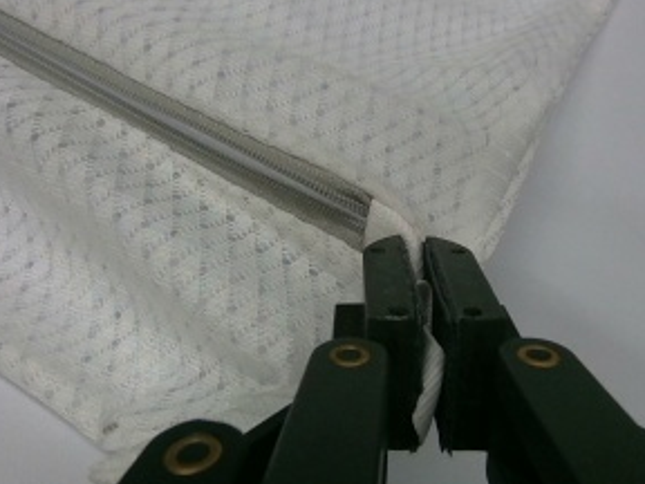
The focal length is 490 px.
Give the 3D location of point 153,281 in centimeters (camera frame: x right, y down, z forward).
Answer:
(-4.9, 1.1, 14.7)

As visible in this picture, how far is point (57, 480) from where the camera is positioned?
122 mm

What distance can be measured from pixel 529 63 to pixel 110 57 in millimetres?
155

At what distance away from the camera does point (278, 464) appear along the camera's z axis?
0.171ft

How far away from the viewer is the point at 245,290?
0.140 meters

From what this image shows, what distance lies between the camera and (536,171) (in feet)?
0.545

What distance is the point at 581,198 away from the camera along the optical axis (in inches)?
6.40

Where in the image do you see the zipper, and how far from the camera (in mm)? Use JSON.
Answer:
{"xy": [178, 133], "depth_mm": 167}

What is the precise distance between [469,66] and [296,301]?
0.118 meters

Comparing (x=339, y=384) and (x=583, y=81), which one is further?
(x=583, y=81)

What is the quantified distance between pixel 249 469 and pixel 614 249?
146mm

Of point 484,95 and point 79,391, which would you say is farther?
point 484,95

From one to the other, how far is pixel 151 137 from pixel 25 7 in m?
0.072

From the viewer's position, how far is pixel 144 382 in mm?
131

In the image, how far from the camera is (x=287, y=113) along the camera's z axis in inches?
6.56

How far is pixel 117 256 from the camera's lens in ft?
0.502

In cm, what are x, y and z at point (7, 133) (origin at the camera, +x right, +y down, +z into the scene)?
(-10.3, -3.6, 17.0)
